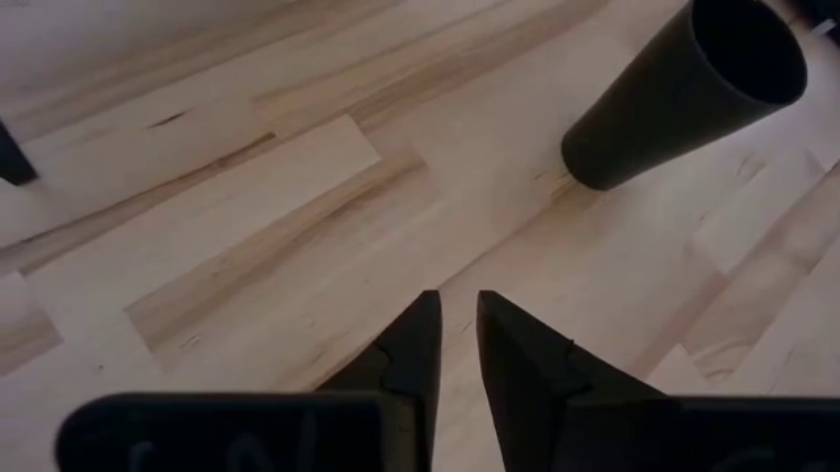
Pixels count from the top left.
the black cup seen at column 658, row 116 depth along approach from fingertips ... 16.5 centimetres
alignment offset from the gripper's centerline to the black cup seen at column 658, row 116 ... Right 12.9 centimetres; up 3.9 centimetres
